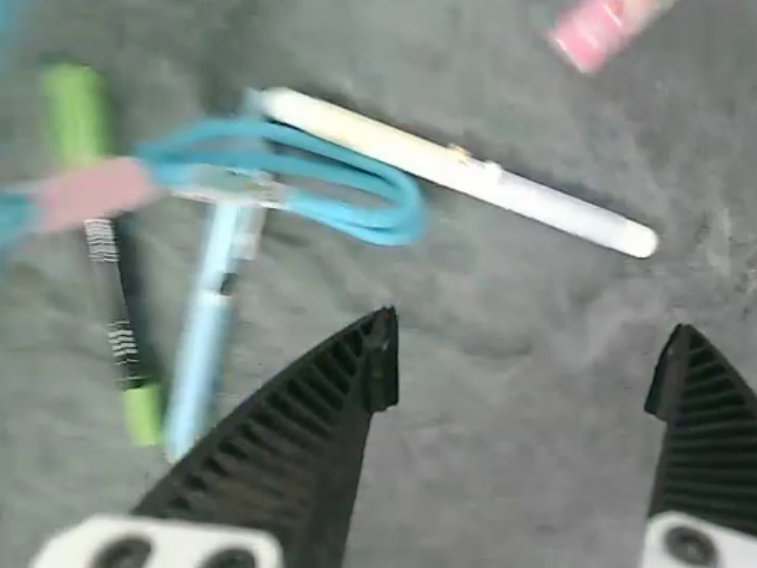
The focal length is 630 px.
How long do you think the white pen at [455, 169] is? In cm, please. -> 15.4 centimetres.
Not the length, the width: how wide is the white pen at [455, 169]? In cm, please. -> 1.5 centimetres.
How far does the white pen at [455, 169] sit from the green pen at [80, 120]? In cm, please. -> 12.5 centimetres.
Depth of the blue pen at [204, 317] from the viewer? In cm, please. -> 23.1 centimetres.
